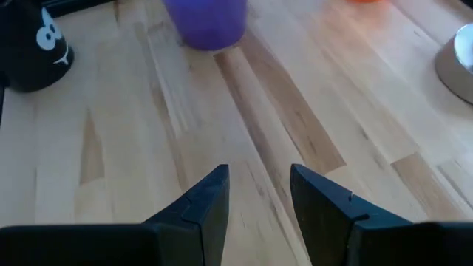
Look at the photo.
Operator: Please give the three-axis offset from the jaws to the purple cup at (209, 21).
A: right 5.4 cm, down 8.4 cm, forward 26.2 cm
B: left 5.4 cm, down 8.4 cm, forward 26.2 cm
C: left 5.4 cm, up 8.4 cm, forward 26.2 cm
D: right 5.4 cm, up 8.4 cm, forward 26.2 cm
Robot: C
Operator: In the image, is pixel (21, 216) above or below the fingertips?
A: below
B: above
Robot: A
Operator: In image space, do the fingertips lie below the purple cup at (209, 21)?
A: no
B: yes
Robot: B
